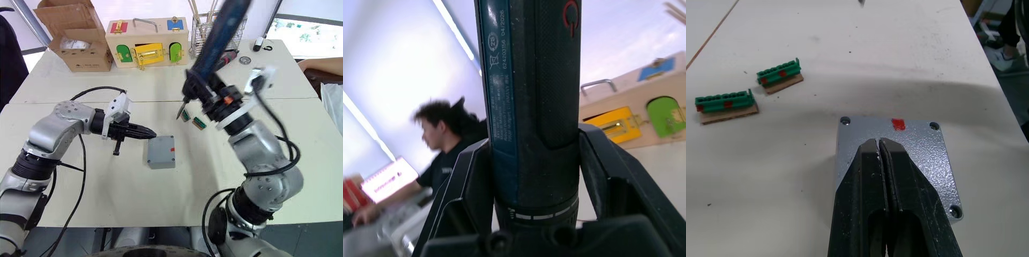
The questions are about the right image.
Between the lid @ (x=921, y=149) and the point at (x=881, y=71), the one that comes first in depth is the lid @ (x=921, y=149).
In camera coordinates, the point at (x=818, y=93) has a depth of 23.6 centimeters.
Of the point at (x=825, y=89) and the point at (x=732, y=124), the one with the larger depth is the point at (x=825, y=89).
Relative to the camera, the point at (x=946, y=60) sits at a depth of 30.0 centimeters.
